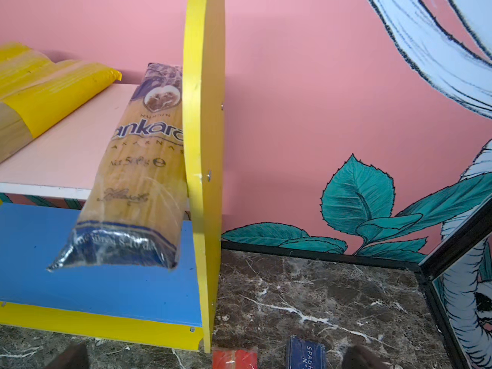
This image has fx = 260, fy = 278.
How far must I translate sideways so my jaws align with the spaghetti bag located at column 126, row 230? 50 mm to the left
Project the fingertip-to-spaghetti bag located at column 126, row 230 vector onto the approach axis: how long is it? 70 mm
